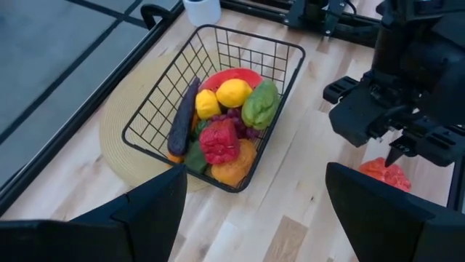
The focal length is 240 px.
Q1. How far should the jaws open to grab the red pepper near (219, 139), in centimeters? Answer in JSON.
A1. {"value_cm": 6.1}

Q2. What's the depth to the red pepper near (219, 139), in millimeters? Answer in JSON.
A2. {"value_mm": 371}

